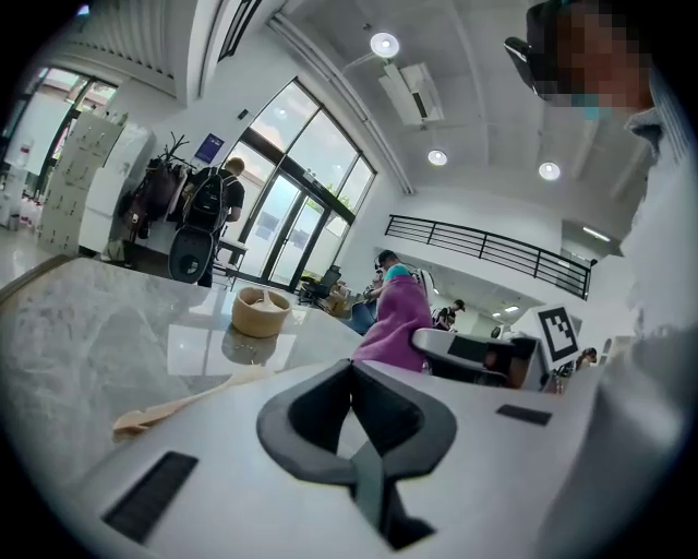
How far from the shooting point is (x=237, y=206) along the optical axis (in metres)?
1.281

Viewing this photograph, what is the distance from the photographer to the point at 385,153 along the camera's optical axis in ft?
13.377

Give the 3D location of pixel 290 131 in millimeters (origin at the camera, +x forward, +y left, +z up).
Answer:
(2709, 1208, 3138)

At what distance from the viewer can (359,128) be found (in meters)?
3.385

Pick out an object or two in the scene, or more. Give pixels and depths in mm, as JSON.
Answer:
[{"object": "small wooden bowl", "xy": [259, 314], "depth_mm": 400}, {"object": "purple cloth", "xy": [393, 323], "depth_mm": 193}]

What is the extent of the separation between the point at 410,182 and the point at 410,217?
5.106 ft

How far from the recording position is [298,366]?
15.62 inches

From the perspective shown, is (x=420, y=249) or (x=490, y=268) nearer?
(x=490, y=268)

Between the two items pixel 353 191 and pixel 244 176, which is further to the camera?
pixel 353 191

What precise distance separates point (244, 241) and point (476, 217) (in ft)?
19.534

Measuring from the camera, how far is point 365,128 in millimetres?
3463

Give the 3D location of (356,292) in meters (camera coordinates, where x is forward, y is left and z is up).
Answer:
(5.135, -0.262, -0.399)

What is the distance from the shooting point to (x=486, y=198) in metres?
3.831

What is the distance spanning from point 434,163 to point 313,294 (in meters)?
4.800

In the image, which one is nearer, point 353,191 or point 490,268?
point 490,268

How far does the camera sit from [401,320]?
0.192 m

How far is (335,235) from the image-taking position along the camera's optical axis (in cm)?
459.3

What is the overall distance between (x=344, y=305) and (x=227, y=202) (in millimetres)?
3363
